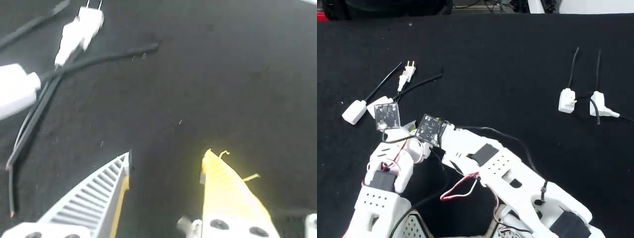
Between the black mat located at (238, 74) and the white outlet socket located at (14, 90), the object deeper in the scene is the black mat.
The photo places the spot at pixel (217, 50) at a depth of 29.1 centimeters.
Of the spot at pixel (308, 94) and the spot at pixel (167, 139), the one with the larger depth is the spot at pixel (308, 94).
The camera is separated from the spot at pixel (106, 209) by 8.3 centimeters.
